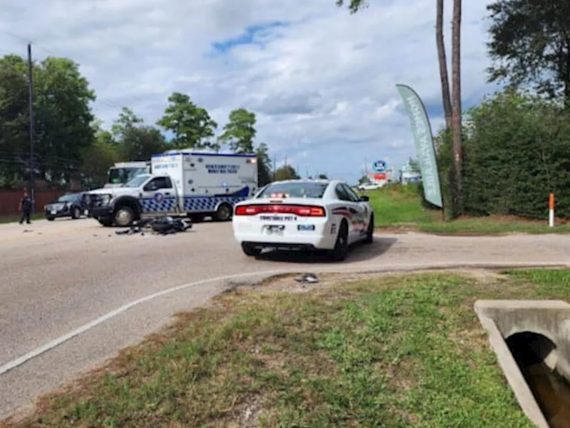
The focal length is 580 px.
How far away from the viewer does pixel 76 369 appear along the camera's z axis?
185 inches

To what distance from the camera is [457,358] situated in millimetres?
5176

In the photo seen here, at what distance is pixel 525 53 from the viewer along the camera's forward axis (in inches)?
1275

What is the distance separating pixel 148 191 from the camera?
2233cm

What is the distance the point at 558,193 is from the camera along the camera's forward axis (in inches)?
792

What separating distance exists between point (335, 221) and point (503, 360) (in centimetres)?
568

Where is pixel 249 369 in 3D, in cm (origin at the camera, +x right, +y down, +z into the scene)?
(-27, 118, 440)

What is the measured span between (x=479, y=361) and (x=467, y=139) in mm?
19564

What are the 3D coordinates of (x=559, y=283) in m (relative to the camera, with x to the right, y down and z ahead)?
(3.54, 0.90, 7.76)

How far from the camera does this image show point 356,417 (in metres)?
3.87

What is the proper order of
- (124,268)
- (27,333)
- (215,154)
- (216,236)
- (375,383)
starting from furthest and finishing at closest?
(215,154)
(216,236)
(124,268)
(27,333)
(375,383)

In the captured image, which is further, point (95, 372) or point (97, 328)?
point (97, 328)

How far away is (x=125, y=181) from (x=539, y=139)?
18.8 m

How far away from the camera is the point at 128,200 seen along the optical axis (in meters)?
21.5

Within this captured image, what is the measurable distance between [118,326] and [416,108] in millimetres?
17465

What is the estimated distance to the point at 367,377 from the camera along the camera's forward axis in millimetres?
4544

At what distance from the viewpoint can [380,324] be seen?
19.0 ft

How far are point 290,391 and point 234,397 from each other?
415 mm

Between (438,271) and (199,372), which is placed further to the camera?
(438,271)

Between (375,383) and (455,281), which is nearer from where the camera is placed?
(375,383)

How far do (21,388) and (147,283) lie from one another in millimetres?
4452

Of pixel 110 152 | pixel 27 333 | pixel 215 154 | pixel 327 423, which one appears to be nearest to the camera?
pixel 327 423

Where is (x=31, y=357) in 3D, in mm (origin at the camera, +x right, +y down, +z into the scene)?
(-2263, 1280, 5072)
